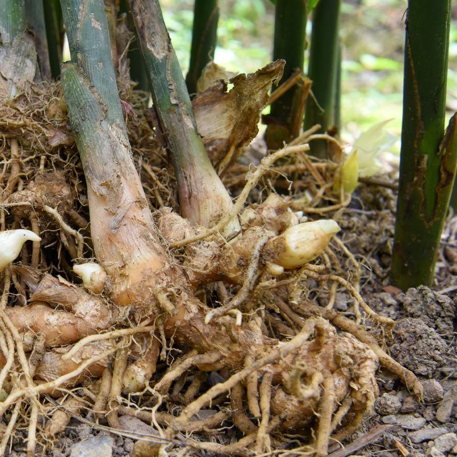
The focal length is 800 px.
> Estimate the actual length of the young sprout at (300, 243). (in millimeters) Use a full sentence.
At full length, the young sprout at (300, 243) measures close to 45 millimeters.
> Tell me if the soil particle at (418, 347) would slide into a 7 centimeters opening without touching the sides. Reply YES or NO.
YES
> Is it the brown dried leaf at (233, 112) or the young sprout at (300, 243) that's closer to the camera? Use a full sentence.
Out of the brown dried leaf at (233, 112) and the young sprout at (300, 243), closest to the camera is the young sprout.
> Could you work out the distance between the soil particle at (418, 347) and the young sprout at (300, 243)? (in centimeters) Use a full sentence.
The soil particle at (418, 347) and the young sprout at (300, 243) are 10.2 centimeters apart.
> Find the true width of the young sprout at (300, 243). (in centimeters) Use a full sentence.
The young sprout at (300, 243) is roughly 2.2 centimeters across.
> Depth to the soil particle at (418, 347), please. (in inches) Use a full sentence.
The soil particle at (418, 347) sits 19.1 inches from the camera.
